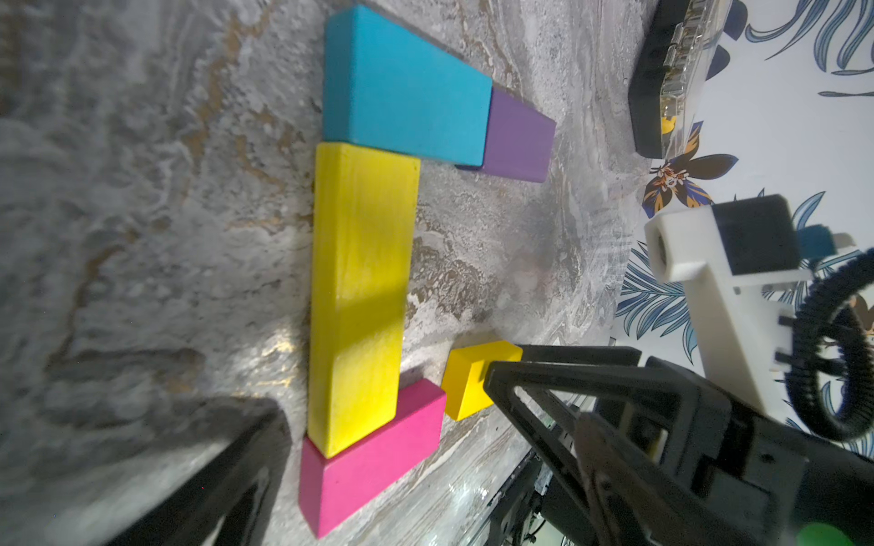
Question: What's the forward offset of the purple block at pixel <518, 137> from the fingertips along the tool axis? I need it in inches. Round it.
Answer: 3 inches more.

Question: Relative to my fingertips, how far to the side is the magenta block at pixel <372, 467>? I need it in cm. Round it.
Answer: Approximately 2 centimetres left.

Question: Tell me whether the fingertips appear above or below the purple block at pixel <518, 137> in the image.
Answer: In the image, the fingertips are below the purple block at pixel <518, 137>.

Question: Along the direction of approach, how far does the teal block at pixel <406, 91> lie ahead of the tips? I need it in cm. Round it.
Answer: Still 3 centimetres.

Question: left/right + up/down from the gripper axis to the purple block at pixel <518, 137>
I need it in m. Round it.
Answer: Shift 0.04 metres right and 0.07 metres up.

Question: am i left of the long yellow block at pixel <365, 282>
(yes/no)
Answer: No

